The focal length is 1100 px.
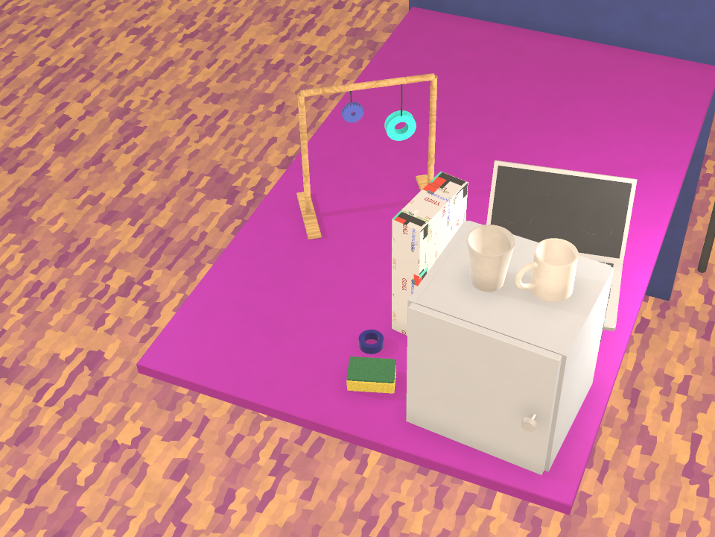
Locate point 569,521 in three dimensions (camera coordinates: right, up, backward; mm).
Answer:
(565, -674, -2928)

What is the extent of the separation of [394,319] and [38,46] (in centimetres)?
311.3

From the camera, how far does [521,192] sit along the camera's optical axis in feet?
7.784

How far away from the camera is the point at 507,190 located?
2379 mm

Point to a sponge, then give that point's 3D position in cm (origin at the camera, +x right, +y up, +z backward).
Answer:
(372, 374), at (2.8, -20.4, -211.2)

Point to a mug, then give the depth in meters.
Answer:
(551, 270), 1.819 meters

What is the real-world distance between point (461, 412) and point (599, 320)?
0.972 feet

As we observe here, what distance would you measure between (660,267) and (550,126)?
913mm

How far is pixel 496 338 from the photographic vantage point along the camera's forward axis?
5.927 ft

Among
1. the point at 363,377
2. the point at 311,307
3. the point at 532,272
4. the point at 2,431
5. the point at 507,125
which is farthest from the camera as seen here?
the point at 2,431

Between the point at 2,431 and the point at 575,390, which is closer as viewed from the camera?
the point at 575,390

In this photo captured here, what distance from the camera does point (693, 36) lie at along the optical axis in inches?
115.11

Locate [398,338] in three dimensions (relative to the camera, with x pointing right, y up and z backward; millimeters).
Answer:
(84, -143, -2230)

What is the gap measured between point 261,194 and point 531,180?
69.90 inches

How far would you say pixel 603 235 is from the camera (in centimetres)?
235.8

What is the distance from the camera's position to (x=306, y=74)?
4.557 metres

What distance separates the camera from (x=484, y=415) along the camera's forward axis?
194.5cm

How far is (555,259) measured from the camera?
1.892m

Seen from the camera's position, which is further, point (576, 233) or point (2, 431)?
point (2, 431)
